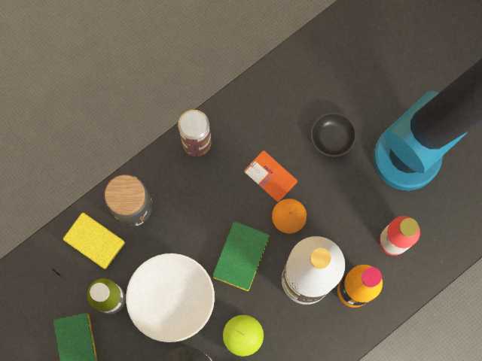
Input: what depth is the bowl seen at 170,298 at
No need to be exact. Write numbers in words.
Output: One hundred sixty-nine centimetres
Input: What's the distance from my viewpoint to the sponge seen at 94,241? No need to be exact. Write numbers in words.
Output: One hundred sixty-nine centimetres
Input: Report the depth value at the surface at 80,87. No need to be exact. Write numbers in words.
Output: Two hundred fifty-four centimetres
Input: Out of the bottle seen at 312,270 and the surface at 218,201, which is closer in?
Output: The bottle seen at 312,270
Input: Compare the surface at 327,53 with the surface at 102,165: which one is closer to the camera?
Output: The surface at 327,53
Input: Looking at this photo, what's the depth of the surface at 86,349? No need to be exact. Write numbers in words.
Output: One hundred sixty-four centimetres
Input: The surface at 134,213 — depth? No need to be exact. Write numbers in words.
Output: One hundred sixty-two centimetres
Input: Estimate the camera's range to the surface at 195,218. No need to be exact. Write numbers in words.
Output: One hundred seventy-two centimetres
